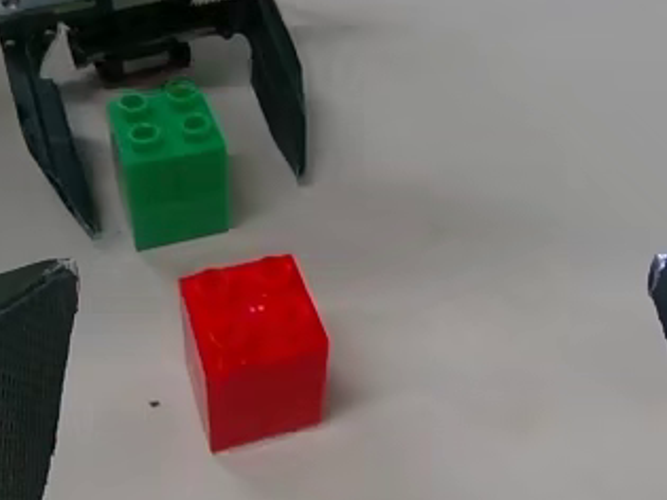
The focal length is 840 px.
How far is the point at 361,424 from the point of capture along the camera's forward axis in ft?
0.73

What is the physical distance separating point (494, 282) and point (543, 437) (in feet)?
0.17

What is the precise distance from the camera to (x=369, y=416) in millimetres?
223

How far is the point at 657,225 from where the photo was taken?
280 millimetres

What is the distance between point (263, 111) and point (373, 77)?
0.05 metres

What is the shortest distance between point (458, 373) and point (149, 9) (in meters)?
0.17

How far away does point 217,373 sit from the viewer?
189mm

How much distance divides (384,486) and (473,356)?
0.05 metres

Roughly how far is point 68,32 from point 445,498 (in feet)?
0.66

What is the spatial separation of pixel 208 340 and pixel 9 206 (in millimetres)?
112

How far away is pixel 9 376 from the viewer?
77 millimetres

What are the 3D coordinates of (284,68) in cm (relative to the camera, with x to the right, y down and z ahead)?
(-1.7, -6.3, 28.8)

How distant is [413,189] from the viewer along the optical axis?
28.6 centimetres

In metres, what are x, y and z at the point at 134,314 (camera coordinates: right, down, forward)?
(-0.057, 0.018, 0.241)

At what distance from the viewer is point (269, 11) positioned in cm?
29.7

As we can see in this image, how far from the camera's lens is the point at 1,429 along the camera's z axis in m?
0.07

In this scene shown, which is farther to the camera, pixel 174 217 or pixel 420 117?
pixel 420 117

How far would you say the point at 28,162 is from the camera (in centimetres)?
28.4

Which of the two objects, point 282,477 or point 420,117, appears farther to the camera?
point 420,117

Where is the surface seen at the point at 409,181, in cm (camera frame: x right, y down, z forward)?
(2.6, -2.4, 28.9)
